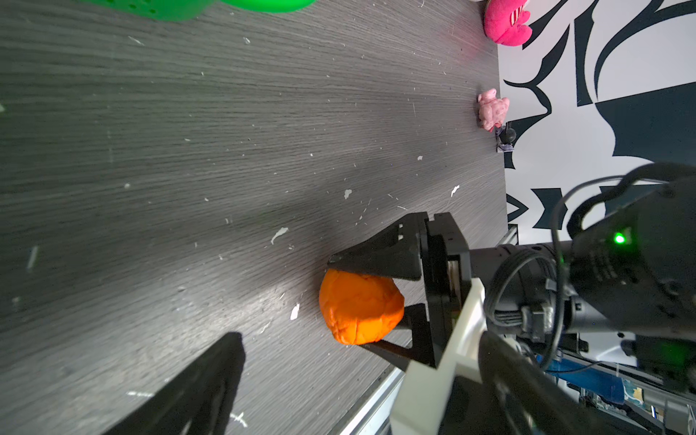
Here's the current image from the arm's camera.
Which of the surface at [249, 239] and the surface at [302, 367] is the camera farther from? the surface at [302, 367]
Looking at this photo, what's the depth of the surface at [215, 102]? 15.1 cm
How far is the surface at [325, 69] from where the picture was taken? 21.0 cm
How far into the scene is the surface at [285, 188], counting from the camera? 18.4 cm
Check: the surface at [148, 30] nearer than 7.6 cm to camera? no
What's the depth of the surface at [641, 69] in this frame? 45.4 cm
